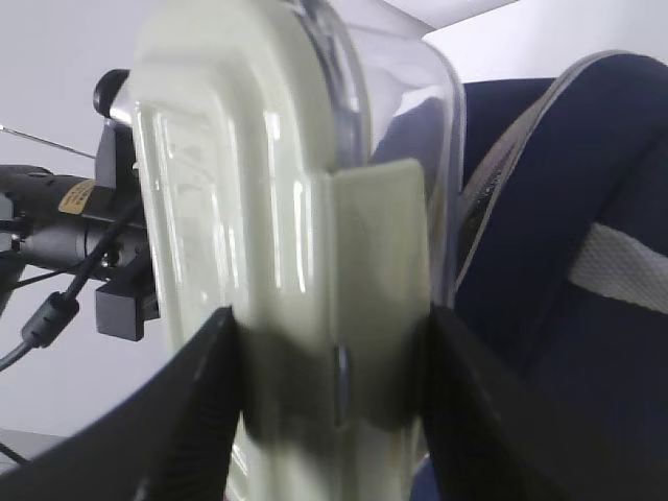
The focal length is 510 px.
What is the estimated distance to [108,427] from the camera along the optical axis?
72 mm

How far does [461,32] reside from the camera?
67.1 cm

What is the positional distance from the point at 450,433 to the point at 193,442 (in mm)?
44

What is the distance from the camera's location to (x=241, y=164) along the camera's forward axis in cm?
9.7

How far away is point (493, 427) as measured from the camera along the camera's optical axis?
2.80 inches

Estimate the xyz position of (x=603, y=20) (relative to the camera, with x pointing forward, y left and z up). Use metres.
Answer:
(0.449, -0.232, 0.184)

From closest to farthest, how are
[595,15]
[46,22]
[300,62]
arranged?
[300,62] → [595,15] → [46,22]

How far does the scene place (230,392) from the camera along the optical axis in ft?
0.317

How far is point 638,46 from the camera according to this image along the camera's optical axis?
40.7 centimetres

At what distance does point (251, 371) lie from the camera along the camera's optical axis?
0.342ft

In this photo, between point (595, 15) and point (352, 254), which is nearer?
point (352, 254)

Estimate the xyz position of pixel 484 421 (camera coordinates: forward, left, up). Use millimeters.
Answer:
(73, -21, -27)

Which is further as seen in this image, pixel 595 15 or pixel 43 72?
pixel 43 72

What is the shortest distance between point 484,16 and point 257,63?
2.027 ft

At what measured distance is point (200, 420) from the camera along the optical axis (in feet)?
0.259

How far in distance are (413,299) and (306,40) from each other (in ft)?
0.166

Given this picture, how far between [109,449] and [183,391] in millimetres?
16

